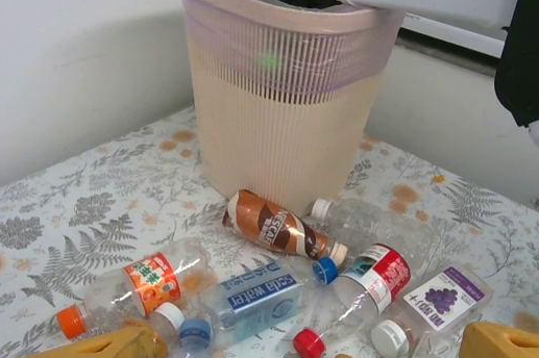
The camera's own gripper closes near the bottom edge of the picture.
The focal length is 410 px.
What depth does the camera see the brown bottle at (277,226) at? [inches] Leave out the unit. 20
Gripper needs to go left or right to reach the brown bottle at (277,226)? left
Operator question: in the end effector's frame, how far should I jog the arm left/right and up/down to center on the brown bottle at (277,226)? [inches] 1 to the left and 7 down
